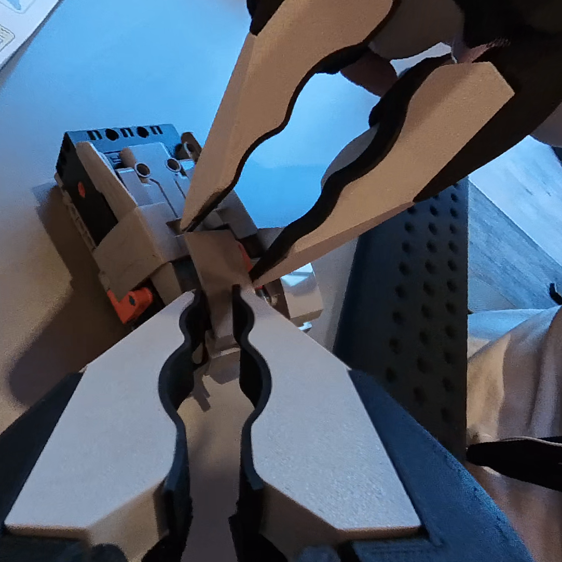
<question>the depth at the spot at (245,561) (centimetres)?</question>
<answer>16.5</answer>
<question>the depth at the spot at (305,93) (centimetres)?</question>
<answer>37.6</answer>
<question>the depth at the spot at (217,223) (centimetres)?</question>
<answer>17.1</answer>
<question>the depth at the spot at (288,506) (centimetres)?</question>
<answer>6.4</answer>
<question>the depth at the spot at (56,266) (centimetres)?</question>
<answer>17.3</answer>
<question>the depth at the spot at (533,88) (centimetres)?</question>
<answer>14.8</answer>
